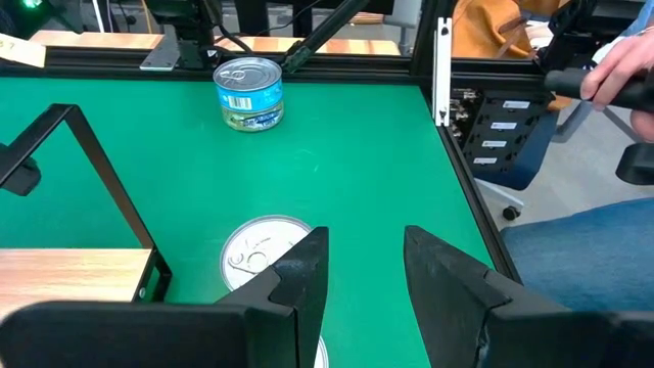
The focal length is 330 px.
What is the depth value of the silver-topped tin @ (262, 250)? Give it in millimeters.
~283 millimeters

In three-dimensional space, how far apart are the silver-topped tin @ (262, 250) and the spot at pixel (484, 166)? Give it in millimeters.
~547 millimeters

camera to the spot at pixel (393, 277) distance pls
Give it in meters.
~0.308 meters

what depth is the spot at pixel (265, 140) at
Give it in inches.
~16.9 inches

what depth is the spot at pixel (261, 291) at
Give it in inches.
~2.5 inches

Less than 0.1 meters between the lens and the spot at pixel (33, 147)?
nope

